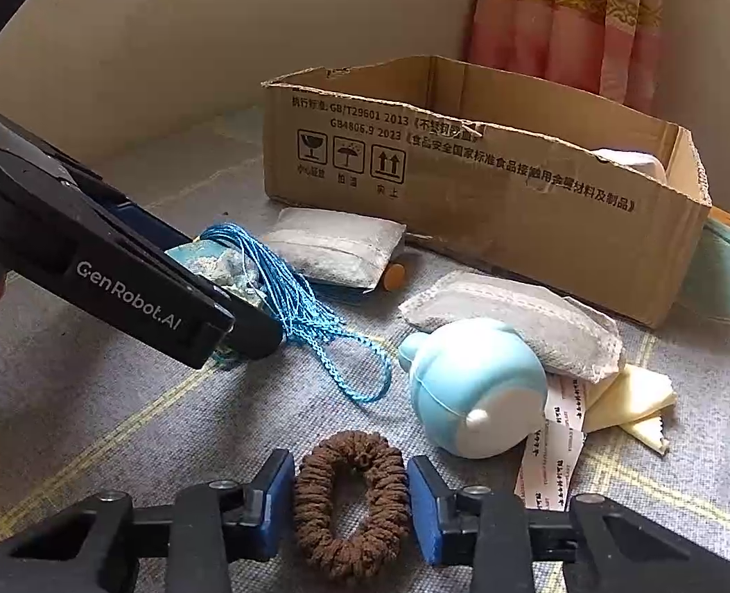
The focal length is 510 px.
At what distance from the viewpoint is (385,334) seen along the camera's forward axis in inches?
9.05

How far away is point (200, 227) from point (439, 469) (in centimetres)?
21.0

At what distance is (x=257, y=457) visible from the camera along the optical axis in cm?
17.1

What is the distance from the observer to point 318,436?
0.598 ft

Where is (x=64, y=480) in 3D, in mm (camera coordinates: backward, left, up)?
(-153, 107, -64)

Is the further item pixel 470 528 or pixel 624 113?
pixel 624 113

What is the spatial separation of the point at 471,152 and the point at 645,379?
0.14 m

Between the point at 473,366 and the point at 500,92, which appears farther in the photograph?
the point at 500,92

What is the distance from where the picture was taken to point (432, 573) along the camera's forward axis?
0.14 meters

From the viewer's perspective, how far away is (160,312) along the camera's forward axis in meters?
0.13

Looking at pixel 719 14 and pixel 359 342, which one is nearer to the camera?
pixel 359 342

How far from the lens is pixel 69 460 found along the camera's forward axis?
0.527 ft

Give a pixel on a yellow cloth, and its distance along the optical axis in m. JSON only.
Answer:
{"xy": [633, 401], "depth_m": 0.193}

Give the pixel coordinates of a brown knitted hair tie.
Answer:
(352, 508)

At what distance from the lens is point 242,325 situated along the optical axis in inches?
6.92

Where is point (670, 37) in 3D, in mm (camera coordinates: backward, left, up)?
(-950, -712, 626)

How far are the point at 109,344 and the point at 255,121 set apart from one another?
0.32 metres

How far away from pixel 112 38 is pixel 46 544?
42.7 centimetres

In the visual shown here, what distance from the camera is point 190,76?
44.9 cm
